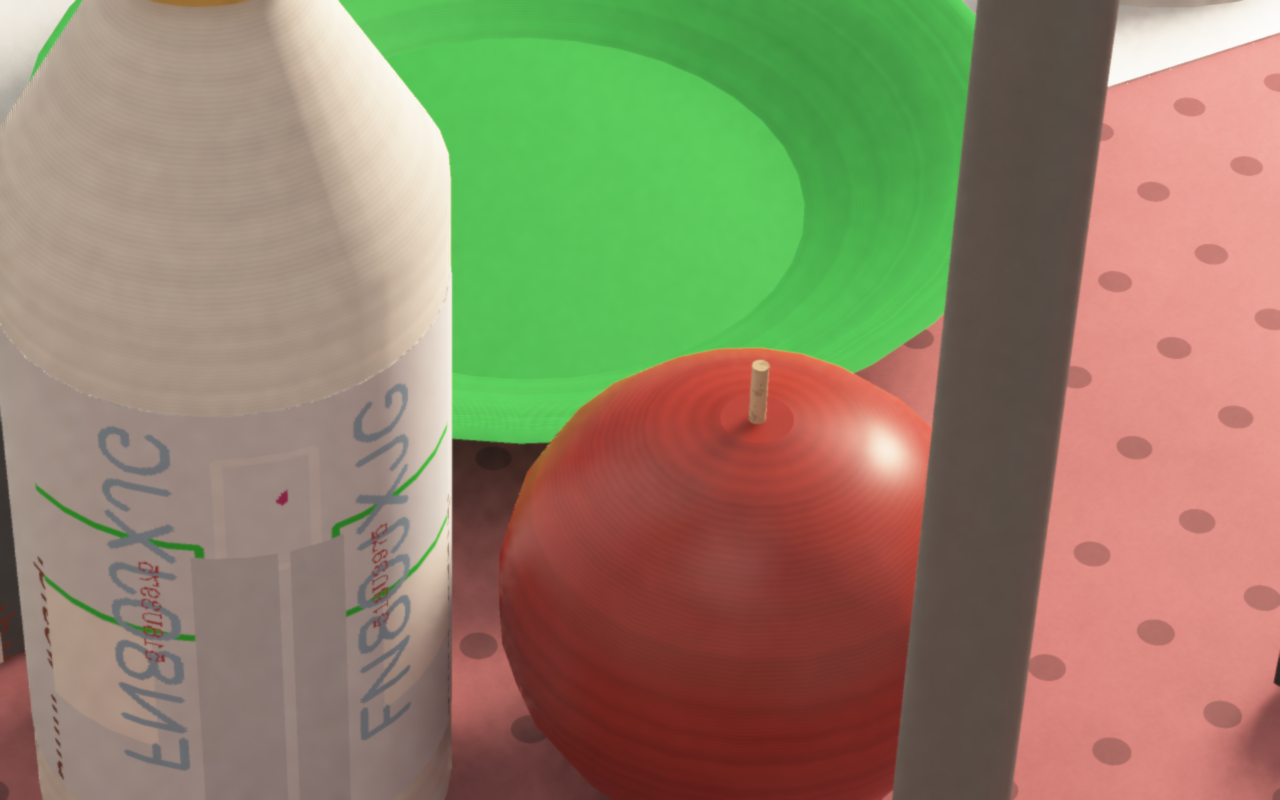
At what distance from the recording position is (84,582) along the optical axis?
0.536 m

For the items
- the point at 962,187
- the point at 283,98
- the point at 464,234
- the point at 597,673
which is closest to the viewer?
the point at 962,187

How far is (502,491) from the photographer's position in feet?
2.128

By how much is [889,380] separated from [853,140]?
0.194 feet

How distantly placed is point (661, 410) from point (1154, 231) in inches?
7.00

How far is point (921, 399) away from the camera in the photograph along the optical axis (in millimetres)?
671

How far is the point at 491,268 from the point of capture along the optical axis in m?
0.687

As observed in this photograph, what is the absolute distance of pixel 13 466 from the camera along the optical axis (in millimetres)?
540

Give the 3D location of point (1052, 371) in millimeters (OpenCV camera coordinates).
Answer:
(42, -3, 385)

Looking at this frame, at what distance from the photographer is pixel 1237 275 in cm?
70.0

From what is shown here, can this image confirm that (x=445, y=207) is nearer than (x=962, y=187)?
No

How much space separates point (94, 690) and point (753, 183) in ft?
0.673

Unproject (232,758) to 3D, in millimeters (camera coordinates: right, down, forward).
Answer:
(-59, 52, 551)

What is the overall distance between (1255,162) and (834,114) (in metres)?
0.082

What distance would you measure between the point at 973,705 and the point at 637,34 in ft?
1.135

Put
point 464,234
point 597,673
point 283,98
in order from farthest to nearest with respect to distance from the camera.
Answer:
point 464,234 > point 597,673 > point 283,98

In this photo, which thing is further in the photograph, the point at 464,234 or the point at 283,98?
the point at 464,234

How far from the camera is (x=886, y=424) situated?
22.23 inches

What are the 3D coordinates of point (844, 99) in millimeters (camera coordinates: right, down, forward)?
(39, -57, 720)

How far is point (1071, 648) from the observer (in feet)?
2.046

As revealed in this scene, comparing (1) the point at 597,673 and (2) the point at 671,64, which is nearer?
(1) the point at 597,673

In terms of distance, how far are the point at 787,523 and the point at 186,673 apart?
0.089 metres

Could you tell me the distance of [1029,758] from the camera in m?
0.604
